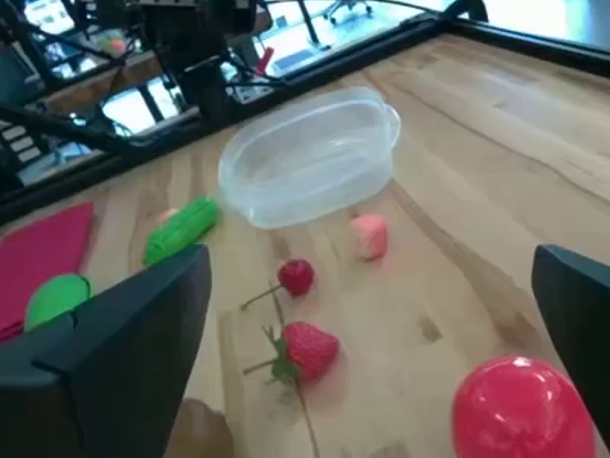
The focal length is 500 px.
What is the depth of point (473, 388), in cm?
19.8
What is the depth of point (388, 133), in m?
0.420
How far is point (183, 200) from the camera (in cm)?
55.3
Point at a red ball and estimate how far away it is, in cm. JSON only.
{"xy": [522, 419], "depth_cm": 18.1}
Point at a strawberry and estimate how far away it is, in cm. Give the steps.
Position in the image: (305, 345)
Opposite edges: (278, 355), (338, 345)
Span in the image = sqrt((338 - 278)^2 + (355 - 345)^2) = 61 px
Real span ≈ 3.6 cm
Distance = focal length * real span / span in the image = 500 * 3.6 / 61 = 29.5 cm
